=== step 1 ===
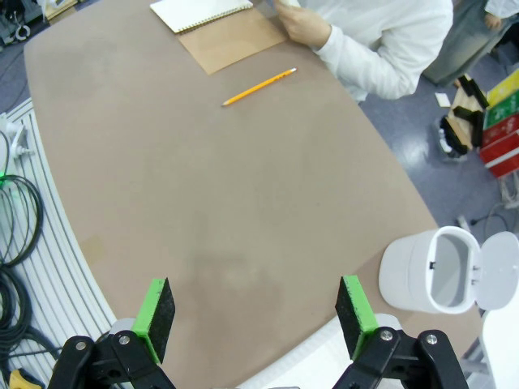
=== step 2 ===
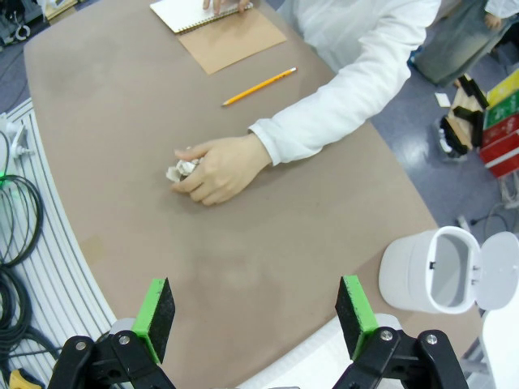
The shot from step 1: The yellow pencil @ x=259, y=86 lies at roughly 54 cm from the camera.
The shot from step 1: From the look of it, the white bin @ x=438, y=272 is 47 cm from the camera.
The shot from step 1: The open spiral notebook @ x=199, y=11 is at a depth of 57 cm.
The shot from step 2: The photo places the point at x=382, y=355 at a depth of 8 cm.
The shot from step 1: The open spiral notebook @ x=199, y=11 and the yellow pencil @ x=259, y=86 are 26 cm apart.
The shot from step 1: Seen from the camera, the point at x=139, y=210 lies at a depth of 46 cm.
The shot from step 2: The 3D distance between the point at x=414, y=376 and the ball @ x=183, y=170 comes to 42 cm.
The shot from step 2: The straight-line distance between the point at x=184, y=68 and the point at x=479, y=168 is 207 cm.
